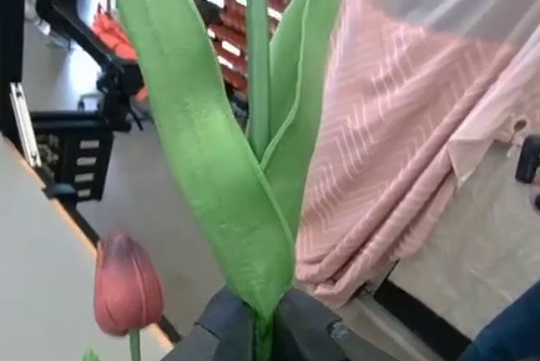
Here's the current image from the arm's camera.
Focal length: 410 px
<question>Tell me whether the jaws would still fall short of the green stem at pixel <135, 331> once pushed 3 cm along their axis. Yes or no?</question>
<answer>yes</answer>
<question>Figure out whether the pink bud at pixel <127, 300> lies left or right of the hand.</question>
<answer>left</answer>
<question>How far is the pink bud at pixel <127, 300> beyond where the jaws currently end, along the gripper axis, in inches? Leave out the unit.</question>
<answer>2.1</answer>
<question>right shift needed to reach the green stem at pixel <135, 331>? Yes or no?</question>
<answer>no</answer>
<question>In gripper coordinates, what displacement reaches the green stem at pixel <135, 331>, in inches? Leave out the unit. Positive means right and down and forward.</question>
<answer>(-1.8, 1.9, 2.1)</answer>
